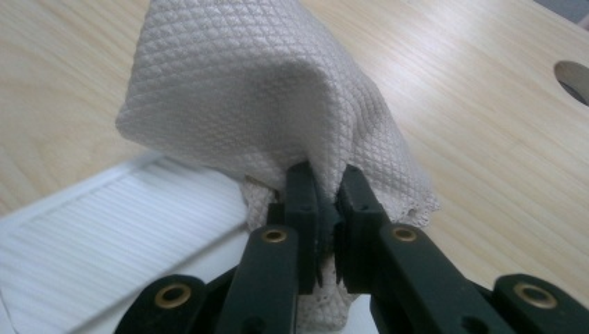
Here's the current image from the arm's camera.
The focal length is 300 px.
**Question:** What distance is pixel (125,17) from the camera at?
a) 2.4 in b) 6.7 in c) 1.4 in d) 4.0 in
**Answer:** b

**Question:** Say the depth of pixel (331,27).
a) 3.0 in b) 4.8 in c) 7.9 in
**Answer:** c

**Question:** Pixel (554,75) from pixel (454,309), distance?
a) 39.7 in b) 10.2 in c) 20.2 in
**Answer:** b

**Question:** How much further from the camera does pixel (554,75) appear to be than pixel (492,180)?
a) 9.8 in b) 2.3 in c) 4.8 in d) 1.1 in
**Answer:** b

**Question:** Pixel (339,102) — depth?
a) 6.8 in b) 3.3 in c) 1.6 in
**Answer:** b

